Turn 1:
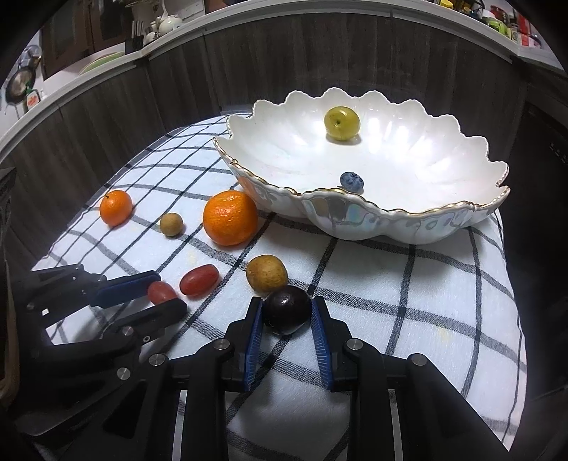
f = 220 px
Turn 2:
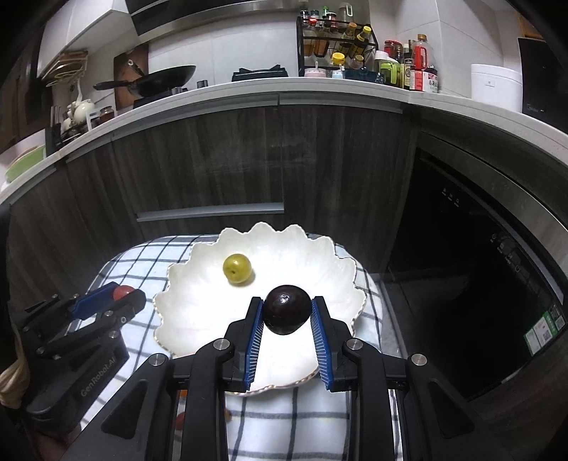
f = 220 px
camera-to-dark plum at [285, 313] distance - 10.7 centimeters
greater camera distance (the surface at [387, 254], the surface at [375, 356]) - The surface at [387, 254]
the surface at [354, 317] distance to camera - 23.7 centimeters
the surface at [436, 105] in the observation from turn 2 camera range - 33.8 centimeters
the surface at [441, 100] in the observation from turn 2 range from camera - 31.0 centimeters
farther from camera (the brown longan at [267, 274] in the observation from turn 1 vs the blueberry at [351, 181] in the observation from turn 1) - The blueberry
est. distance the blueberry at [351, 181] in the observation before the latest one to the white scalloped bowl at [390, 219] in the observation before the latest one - 9.4 centimeters
